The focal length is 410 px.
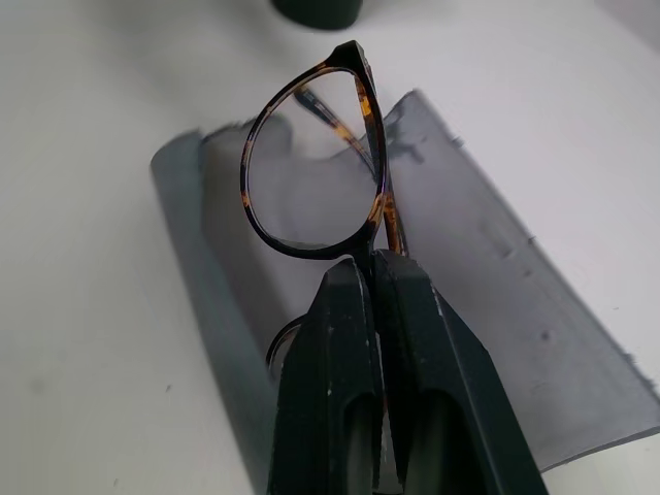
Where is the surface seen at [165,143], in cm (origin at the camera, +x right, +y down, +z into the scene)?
(-6.7, -4.4, 17.0)

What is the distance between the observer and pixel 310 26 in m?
0.245

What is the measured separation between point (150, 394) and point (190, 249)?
51 mm

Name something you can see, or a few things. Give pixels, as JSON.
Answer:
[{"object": "glasses", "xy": [315, 166]}]

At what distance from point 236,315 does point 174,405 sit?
0.111ft

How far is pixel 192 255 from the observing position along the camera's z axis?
147 millimetres

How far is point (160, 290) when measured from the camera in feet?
0.462

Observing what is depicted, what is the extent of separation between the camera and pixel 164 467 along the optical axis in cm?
11.5

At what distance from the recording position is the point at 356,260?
0.326 ft

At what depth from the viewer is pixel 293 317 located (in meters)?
0.142

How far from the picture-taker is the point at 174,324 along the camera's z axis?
136 millimetres

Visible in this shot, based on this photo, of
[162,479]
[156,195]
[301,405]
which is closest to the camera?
[301,405]

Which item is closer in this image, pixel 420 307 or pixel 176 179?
pixel 420 307

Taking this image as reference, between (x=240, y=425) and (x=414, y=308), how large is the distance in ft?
0.267

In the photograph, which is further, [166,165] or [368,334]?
[166,165]

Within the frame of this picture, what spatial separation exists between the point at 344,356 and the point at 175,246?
0.345 feet

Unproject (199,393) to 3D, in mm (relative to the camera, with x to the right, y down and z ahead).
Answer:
(-39, 46, 127)

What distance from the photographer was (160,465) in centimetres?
11.5
